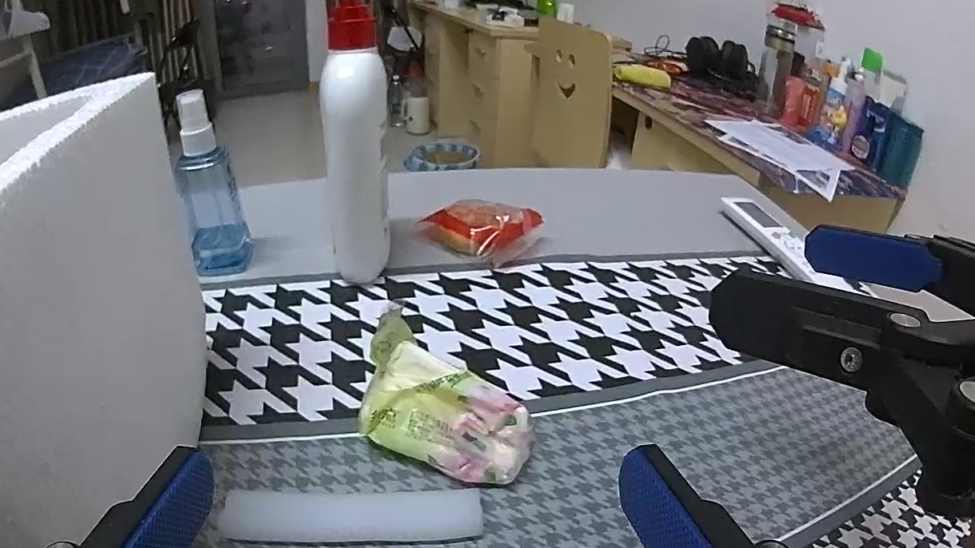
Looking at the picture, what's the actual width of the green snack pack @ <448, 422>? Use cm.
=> approx. 4.6 cm
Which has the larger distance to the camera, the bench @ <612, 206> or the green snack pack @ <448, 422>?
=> the bench
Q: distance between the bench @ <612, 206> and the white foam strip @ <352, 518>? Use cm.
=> approx. 35.0 cm
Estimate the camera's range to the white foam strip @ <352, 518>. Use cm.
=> approx. 18.3 cm
